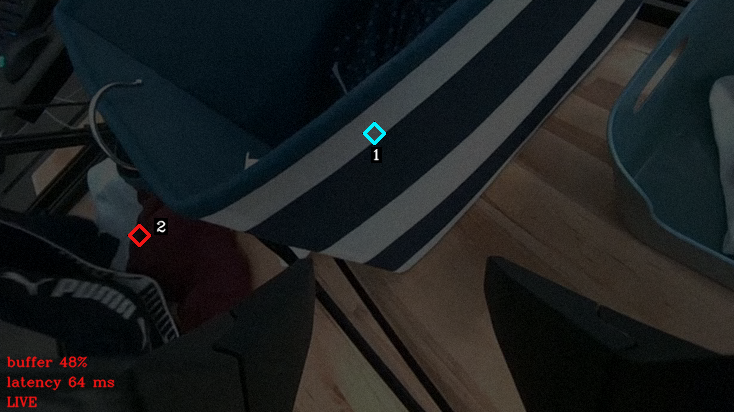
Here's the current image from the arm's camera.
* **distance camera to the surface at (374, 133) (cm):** 16
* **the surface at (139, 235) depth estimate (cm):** 47
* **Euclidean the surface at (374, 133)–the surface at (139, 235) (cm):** 43
